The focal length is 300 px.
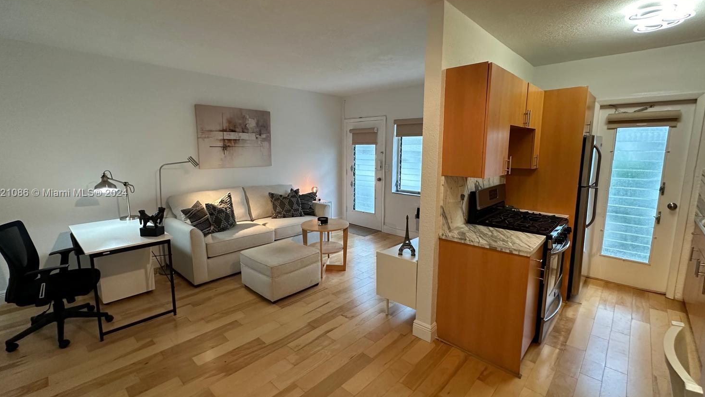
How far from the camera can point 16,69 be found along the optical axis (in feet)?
9.46

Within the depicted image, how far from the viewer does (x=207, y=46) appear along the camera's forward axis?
2.99m

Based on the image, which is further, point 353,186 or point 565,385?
point 353,186

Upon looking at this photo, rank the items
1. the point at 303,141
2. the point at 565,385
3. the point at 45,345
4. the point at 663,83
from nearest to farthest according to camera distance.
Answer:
1. the point at 565,385
2. the point at 45,345
3. the point at 663,83
4. the point at 303,141

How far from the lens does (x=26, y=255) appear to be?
2.44m

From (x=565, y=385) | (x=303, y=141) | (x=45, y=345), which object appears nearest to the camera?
(x=565, y=385)

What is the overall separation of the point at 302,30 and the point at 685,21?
10.00 ft

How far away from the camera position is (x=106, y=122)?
3.43 m

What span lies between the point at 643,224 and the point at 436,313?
2.63m

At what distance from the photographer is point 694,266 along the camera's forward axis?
2.58 m

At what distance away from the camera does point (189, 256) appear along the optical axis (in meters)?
3.32

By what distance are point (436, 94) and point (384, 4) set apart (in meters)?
0.73

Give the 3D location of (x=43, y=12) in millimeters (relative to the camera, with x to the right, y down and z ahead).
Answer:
(-2321, -1400, 2267)

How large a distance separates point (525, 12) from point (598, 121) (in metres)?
1.92

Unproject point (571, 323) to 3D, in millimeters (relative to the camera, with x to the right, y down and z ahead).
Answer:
(1970, 1122, 2675)

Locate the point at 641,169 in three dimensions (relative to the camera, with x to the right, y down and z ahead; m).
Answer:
(3.06, -0.30, 3.10)

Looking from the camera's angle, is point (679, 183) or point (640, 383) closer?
point (640, 383)

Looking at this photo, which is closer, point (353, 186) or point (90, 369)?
point (90, 369)

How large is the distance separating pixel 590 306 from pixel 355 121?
4405mm

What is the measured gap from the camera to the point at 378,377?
2.06 m

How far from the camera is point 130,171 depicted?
3660 millimetres

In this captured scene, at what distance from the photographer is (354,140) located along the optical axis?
577 cm

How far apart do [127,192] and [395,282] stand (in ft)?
10.4
